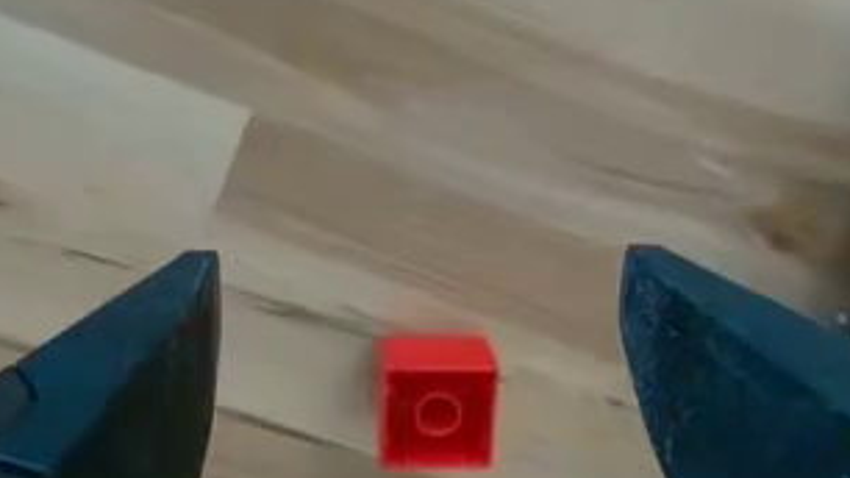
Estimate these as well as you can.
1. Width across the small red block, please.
3.4 centimeters
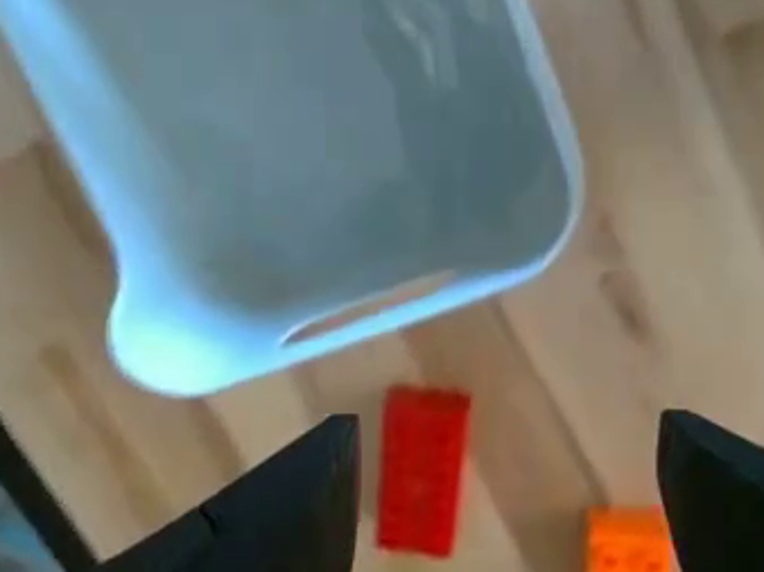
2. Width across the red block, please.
3.3 centimeters
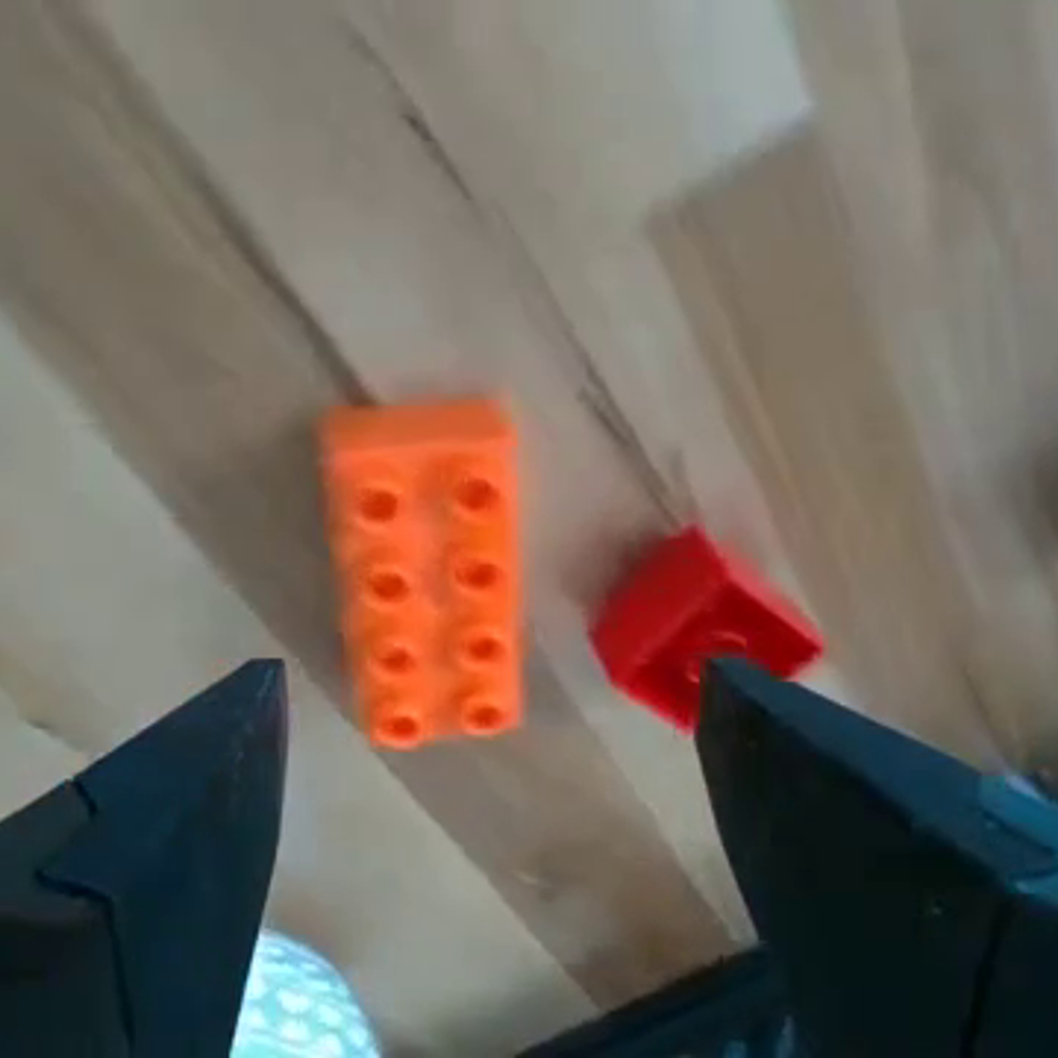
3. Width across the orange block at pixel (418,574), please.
3.2 centimeters
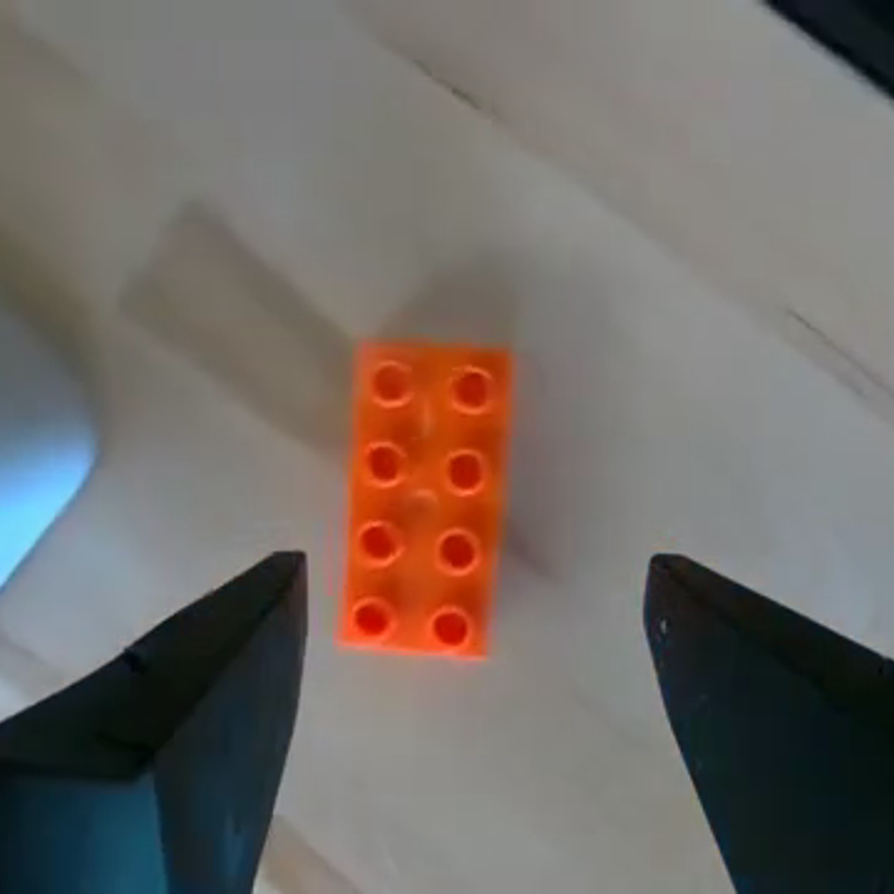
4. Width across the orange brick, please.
3.1 centimeters
